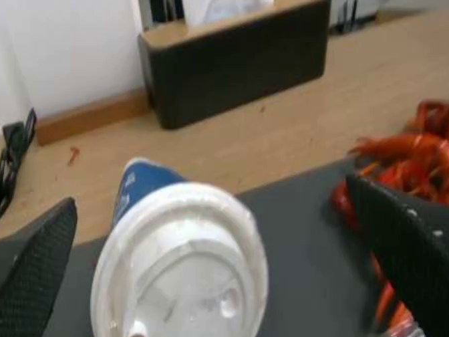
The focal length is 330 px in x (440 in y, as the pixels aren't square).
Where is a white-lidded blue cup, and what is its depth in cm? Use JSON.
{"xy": [179, 278], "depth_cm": 14.3}
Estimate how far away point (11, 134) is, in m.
0.406
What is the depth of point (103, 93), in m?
0.440
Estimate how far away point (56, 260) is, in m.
0.102
